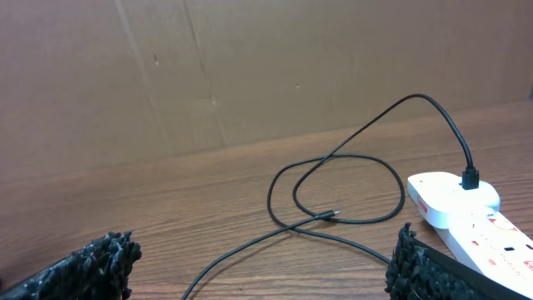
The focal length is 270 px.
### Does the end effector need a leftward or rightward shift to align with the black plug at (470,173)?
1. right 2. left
1

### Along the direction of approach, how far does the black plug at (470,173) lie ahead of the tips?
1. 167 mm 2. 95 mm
1

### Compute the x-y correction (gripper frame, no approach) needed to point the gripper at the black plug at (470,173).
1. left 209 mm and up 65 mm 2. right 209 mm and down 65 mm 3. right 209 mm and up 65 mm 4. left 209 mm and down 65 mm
2

